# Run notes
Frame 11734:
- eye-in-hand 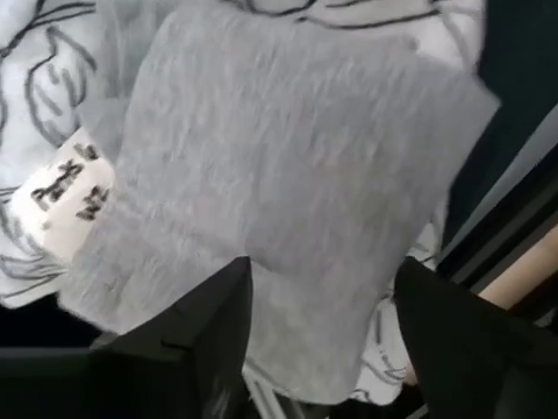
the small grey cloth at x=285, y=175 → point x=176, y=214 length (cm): 4
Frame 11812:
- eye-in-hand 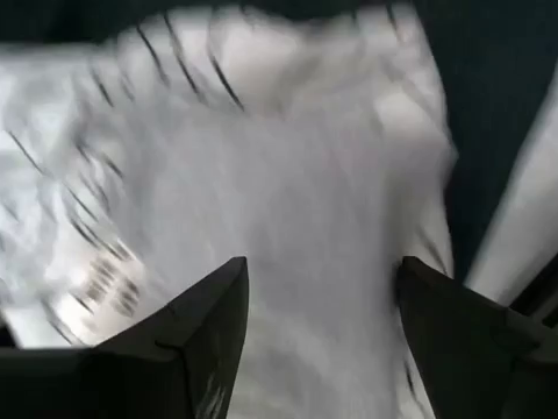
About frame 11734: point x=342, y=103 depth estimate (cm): 11
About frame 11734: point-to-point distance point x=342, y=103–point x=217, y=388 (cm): 8
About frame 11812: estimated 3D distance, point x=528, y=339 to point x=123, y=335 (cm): 7
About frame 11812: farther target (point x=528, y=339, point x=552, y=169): point x=552, y=169
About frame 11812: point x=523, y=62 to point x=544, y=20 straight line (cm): 2
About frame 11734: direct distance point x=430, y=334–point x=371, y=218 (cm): 4
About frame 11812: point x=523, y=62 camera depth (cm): 17
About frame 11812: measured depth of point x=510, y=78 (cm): 17
